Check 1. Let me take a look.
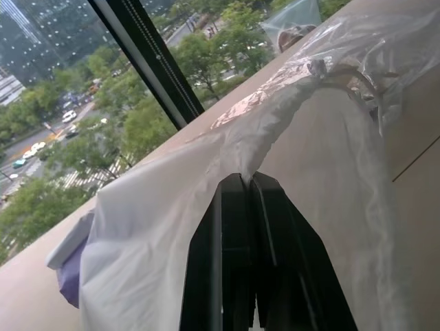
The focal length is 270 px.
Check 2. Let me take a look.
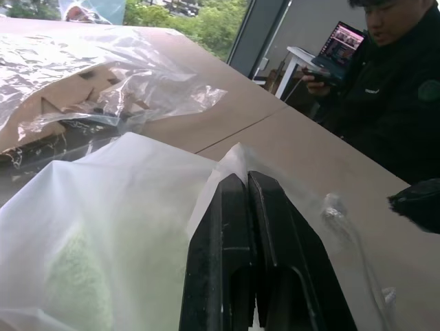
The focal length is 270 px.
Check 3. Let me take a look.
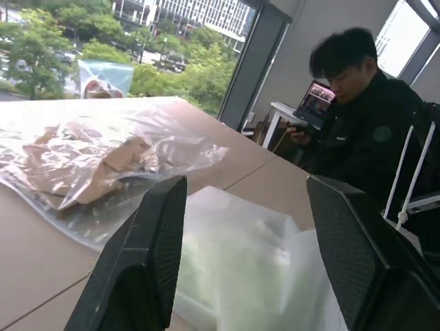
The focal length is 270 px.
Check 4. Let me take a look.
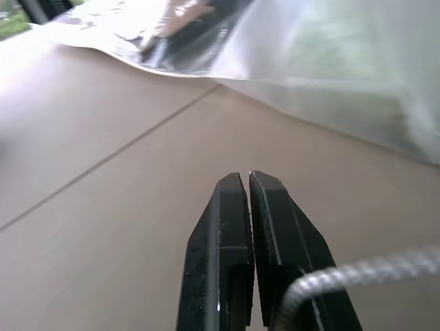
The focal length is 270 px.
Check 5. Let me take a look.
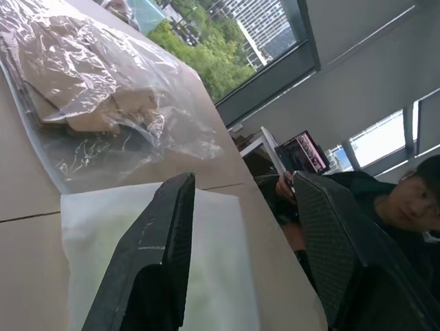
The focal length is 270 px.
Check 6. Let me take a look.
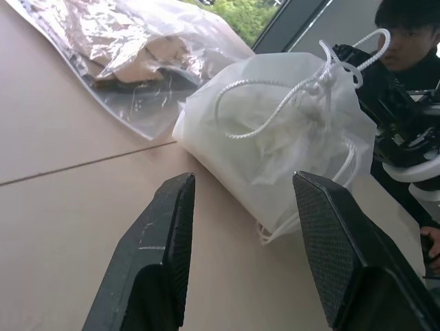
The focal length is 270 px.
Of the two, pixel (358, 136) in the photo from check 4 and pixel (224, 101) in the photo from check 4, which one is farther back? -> It's pixel (224, 101) in the photo from check 4.
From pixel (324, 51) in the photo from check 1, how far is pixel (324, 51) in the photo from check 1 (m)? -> About 0.002 m apart.
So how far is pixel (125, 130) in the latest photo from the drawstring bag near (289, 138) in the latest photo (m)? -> I'd say 0.154 m.
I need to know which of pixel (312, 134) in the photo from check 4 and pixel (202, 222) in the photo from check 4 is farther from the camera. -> I'd go with pixel (312, 134) in the photo from check 4.
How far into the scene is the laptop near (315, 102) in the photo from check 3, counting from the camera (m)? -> 1.032 m or so.
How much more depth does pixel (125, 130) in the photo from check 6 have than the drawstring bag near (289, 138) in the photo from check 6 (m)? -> 0.065 m farther.
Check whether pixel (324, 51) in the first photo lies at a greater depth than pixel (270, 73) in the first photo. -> No
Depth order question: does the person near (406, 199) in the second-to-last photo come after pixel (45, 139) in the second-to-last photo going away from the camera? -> Yes
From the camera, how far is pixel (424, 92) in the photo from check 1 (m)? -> Close to 0.308 m.
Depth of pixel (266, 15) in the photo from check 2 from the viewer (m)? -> Around 0.937 m.
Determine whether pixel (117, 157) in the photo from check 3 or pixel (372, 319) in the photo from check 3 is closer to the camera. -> Pixel (372, 319) in the photo from check 3, it seems.
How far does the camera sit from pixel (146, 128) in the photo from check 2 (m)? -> The depth is 0.335 m.
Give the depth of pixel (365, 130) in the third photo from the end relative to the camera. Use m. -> Roughly 0.137 m.
